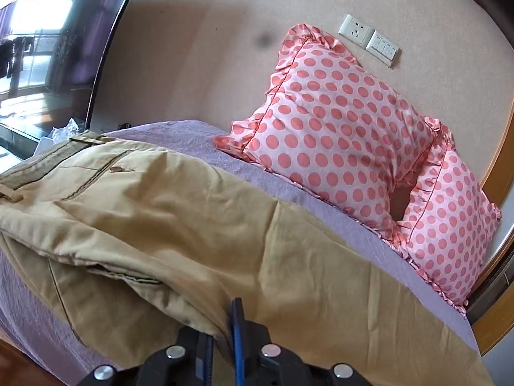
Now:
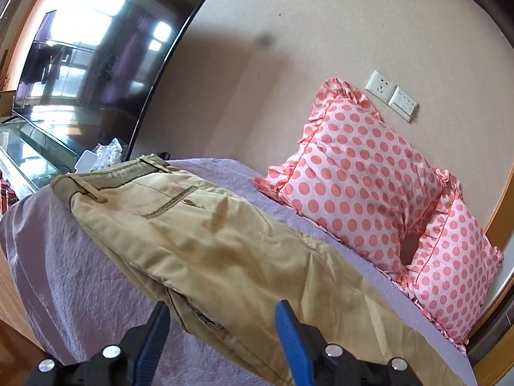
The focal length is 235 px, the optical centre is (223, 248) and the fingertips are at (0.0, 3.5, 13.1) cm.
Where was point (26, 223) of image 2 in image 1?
out of view
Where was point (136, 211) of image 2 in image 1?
[51, 198]
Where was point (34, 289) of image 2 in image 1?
out of view
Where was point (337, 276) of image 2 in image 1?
[310, 241]
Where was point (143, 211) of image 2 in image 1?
[60, 196]
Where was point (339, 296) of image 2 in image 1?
[317, 258]
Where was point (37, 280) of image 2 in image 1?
out of view
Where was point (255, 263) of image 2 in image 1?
[194, 234]
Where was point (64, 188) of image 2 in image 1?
out of view
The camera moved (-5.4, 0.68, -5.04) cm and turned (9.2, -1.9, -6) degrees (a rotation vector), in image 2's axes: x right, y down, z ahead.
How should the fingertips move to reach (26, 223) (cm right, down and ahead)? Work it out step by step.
Match in image 1: out of view, so can't triangulate
Depth ≈ 18.4 cm
Right of the camera ≈ -21.3 cm
Down from the camera ≈ -2.7 cm
Offset = (right, down, depth) − fingertips = (-21.3, -2.7, 18.4) − (0.0, 3.5, 13.1) = (-21.3, -6.2, 5.3) cm
Between the fingers? no
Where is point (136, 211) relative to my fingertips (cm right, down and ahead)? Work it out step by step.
Match in image 1: (51, 198)
Lens distortion: too large to triangulate
Depth ≈ 19.2 cm
Right of the camera ≈ -7.6 cm
Down from the camera ≈ -3.2 cm
Offset = (right, down, depth) − fingertips = (-7.6, -3.2, 19.2) − (0.0, 3.5, 13.1) = (-7.6, -6.7, 6.1) cm
Between the fingers? no
